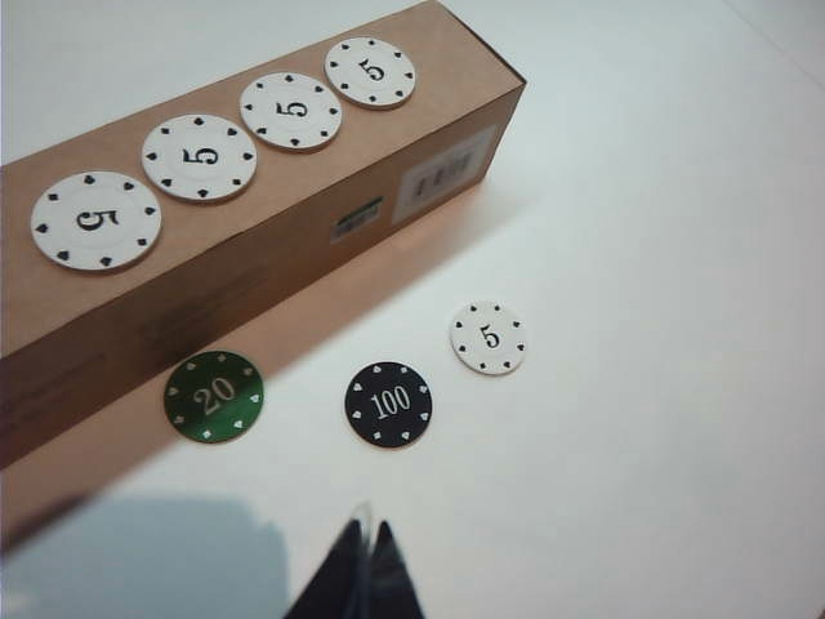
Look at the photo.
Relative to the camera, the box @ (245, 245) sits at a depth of 21 cm.
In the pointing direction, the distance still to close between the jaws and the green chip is 13 cm.
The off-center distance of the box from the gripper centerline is 6 cm to the left.
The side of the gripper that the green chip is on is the left.
